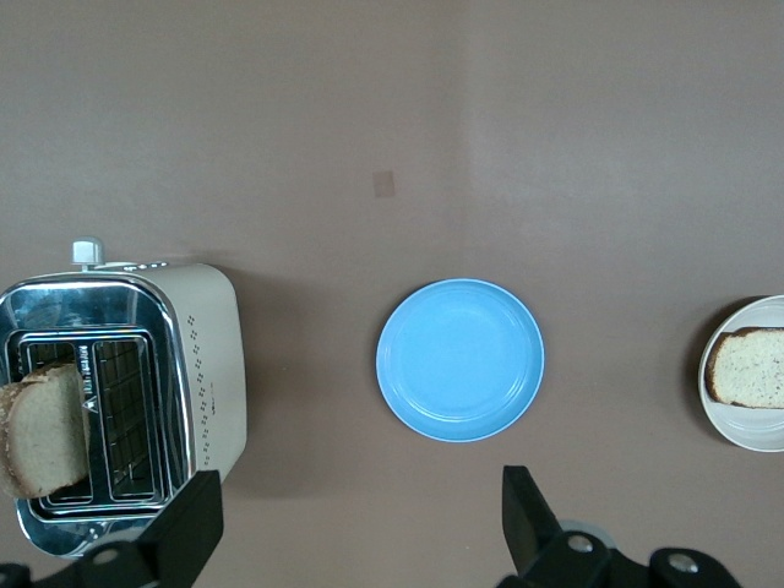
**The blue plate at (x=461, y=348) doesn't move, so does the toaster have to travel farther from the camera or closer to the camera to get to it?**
farther

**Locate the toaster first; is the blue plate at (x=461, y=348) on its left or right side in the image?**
right

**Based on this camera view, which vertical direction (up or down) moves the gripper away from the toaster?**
down

